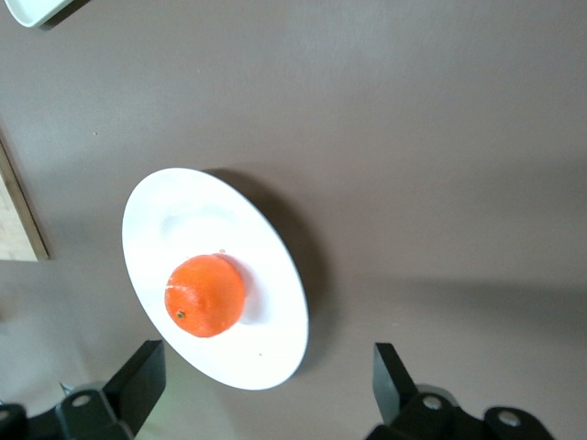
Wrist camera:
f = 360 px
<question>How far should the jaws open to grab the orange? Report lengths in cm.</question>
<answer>6.6 centimeters</answer>
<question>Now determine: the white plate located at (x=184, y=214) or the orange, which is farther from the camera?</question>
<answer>the white plate</answer>
